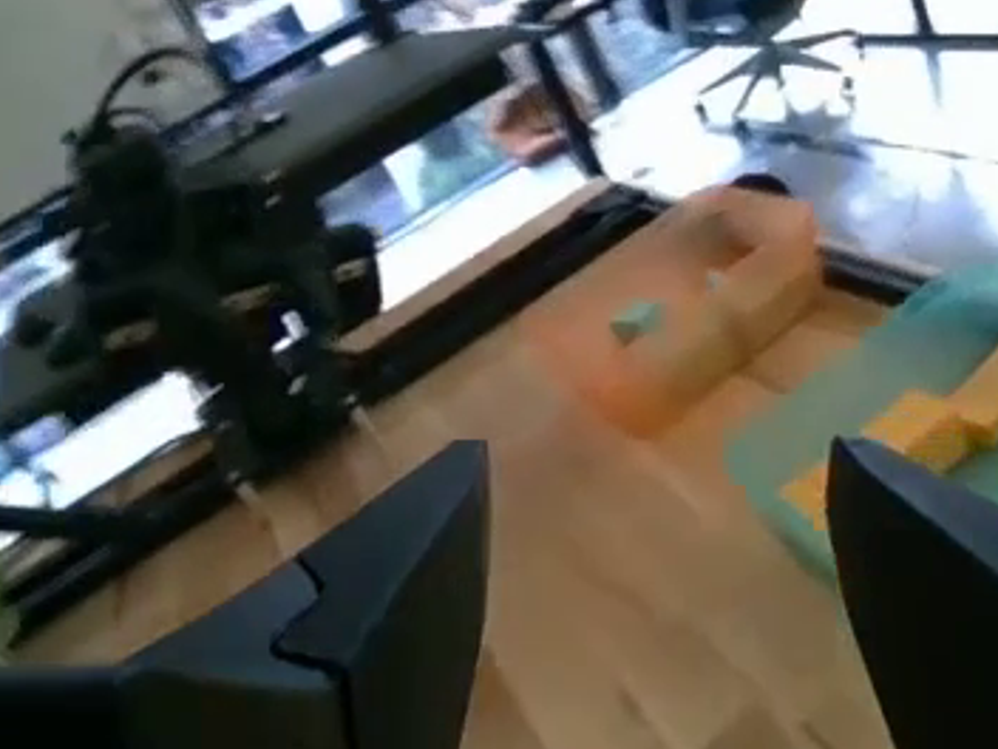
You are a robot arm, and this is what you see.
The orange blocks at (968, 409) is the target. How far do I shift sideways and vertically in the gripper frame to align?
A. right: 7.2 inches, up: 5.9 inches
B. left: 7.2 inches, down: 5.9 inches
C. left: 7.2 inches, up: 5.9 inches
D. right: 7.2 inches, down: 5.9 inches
D

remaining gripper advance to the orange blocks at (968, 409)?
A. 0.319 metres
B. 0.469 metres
A

